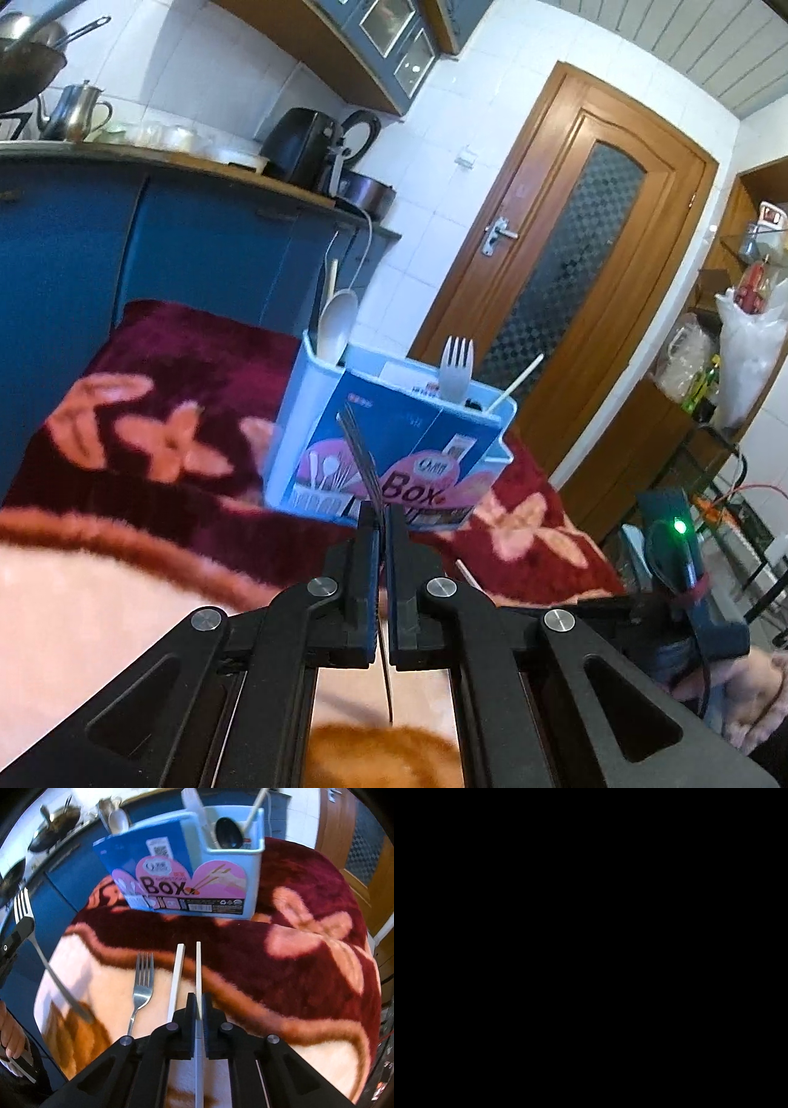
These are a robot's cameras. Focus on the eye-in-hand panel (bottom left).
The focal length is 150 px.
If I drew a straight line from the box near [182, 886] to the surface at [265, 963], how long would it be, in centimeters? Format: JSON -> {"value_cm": 10.9}
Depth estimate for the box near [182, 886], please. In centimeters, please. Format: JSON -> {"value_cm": 13.7}
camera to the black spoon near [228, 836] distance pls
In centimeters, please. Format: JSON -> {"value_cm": 11.4}
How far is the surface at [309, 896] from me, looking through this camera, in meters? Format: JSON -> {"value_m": 0.160}
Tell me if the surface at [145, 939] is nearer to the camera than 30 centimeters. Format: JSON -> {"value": true}
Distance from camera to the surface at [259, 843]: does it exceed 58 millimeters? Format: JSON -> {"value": true}
